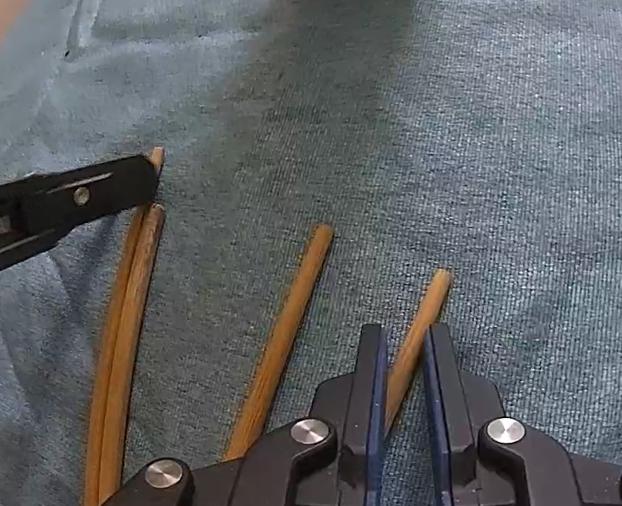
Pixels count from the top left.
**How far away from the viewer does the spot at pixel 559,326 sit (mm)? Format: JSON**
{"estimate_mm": 115}

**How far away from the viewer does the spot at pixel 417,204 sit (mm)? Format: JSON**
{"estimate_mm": 141}

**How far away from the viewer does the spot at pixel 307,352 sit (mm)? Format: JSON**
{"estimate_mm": 139}

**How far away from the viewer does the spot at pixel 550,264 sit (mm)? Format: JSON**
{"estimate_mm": 121}

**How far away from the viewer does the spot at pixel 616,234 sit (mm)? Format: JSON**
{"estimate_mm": 115}

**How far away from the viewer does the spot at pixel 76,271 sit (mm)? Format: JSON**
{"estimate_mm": 184}

